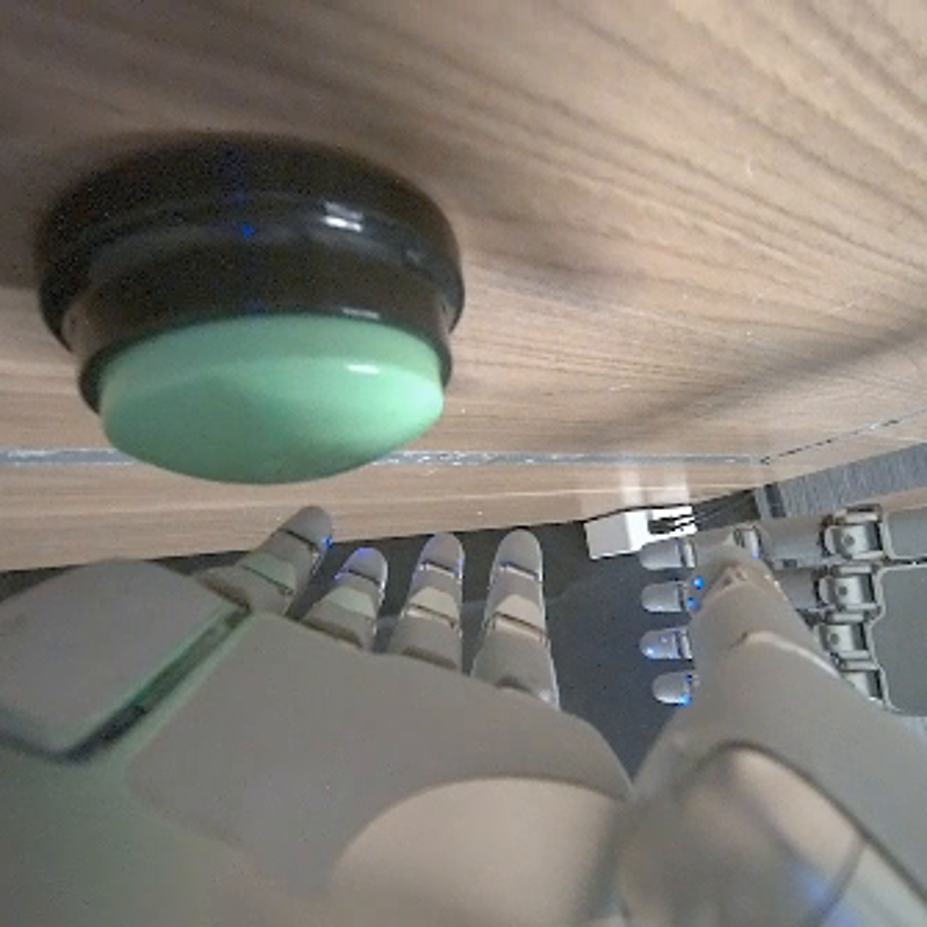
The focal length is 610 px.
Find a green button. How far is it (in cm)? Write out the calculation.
Location: (272, 399)
Edges: (101, 399), (441, 399)
Size in the image = 441 - 101 = 340 px
True size ≈ 6.3 cm
Distance from the camera = focal length * true size / size in the image = 610 * 6.3 / 340 = 11.3 cm
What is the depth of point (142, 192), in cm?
10.1
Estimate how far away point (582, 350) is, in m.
0.21
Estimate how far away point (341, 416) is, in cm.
11.9
